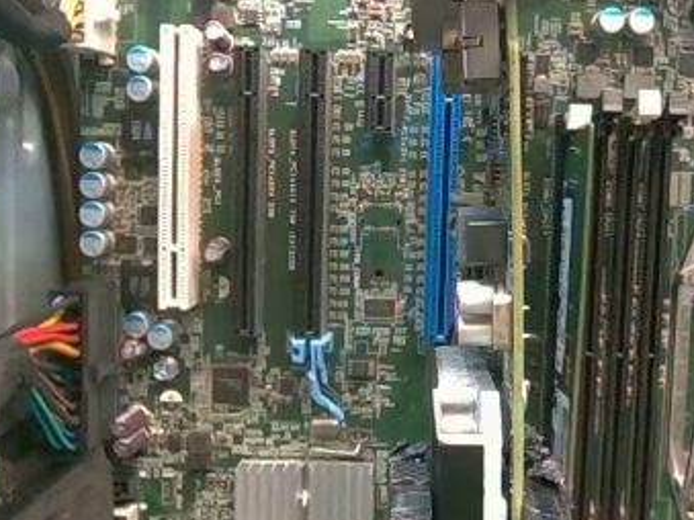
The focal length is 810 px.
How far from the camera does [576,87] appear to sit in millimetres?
248

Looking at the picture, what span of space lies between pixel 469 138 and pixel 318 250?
6.0 centimetres

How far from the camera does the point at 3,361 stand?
0.214m

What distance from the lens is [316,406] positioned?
0.875 ft

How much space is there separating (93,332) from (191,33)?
9.4 cm

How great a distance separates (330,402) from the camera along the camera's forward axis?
25.4cm

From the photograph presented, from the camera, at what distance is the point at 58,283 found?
10.52 inches

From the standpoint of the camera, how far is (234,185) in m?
0.260

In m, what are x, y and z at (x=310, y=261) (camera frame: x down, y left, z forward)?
(0.000, 0.011, 0.259)

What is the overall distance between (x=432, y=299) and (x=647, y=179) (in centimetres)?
7.9

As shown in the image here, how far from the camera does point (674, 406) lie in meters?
0.256

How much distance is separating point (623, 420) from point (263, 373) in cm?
11.8

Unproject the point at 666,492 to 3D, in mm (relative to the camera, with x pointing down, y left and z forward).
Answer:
(77, -106, 260)

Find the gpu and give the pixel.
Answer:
(471, 453)

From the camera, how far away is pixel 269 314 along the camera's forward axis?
0.867 ft

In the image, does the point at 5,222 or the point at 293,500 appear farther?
the point at 293,500
